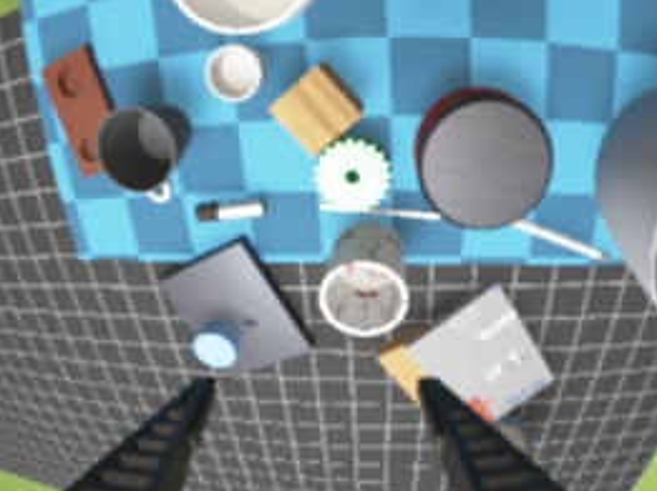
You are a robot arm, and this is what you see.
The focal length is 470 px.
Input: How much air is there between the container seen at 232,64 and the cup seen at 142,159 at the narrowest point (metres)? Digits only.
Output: 0.03
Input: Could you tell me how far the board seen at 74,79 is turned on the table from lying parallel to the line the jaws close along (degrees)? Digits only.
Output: 74
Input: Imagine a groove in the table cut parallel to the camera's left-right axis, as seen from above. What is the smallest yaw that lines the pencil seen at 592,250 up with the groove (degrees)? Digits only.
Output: 16
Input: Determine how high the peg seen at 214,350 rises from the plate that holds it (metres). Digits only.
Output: 0.02
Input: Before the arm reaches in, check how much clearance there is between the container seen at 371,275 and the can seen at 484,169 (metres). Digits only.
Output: 0.04
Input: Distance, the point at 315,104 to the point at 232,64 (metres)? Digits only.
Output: 0.07
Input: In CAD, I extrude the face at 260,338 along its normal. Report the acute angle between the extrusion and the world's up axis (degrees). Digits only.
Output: 1
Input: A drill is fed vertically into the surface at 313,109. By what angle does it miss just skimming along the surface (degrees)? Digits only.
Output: 90
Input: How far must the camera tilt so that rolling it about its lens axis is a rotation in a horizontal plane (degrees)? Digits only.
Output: 29
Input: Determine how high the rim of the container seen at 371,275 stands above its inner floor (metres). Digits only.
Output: 0.05
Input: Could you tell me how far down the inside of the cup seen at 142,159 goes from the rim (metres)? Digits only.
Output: 0.04
